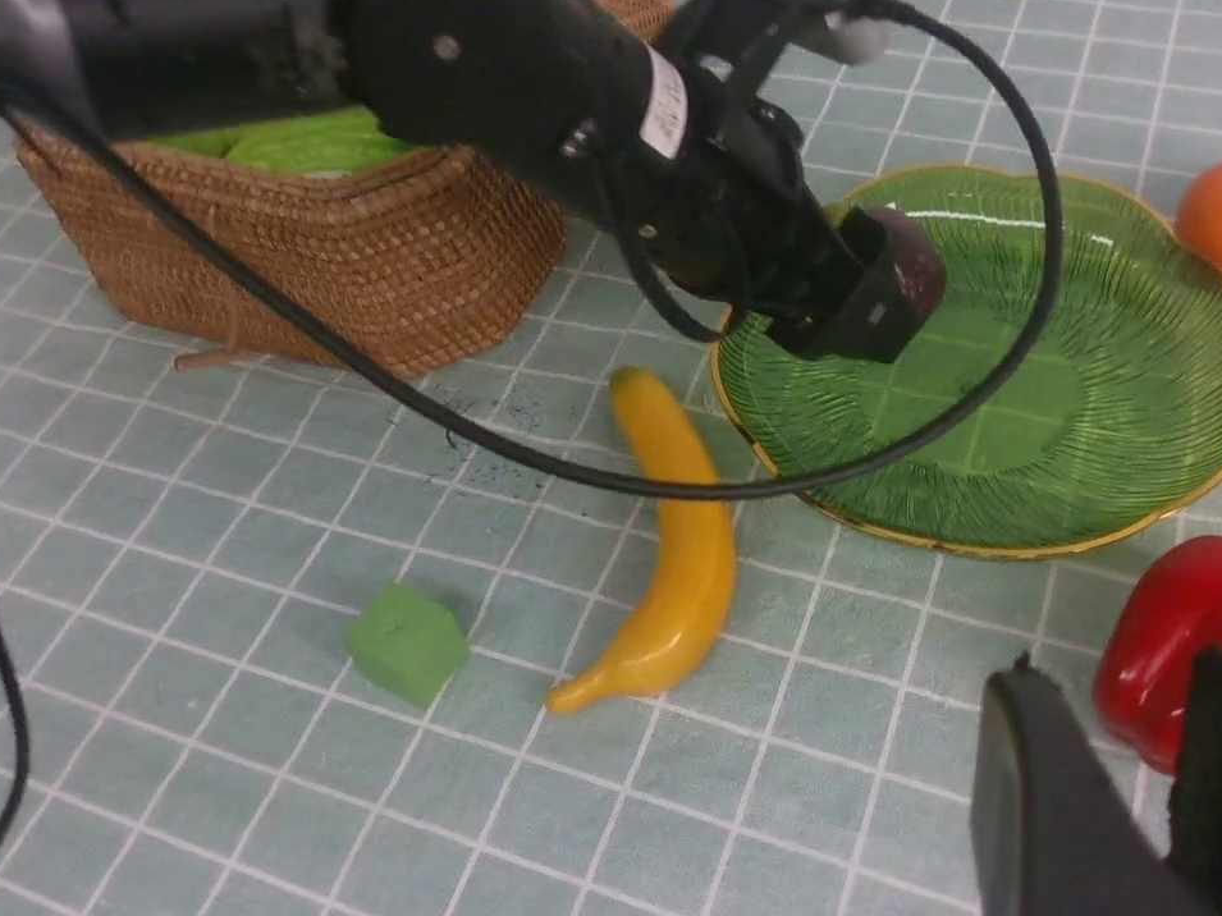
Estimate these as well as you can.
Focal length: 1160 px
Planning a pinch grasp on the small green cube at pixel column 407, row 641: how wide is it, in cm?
approximately 4.7 cm
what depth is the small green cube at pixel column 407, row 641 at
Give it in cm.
approximately 49.7 cm
